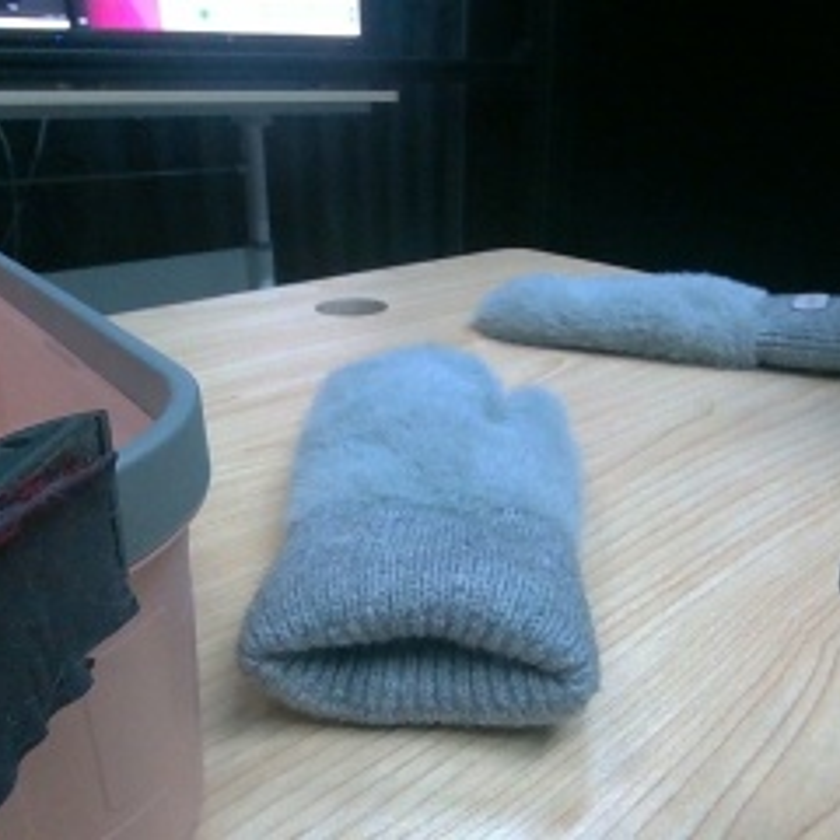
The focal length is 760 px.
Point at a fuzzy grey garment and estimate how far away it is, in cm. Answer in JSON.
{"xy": [414, 624], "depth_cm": 16.2}
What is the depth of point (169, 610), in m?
0.12
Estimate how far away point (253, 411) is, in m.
0.35
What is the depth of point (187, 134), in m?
1.93
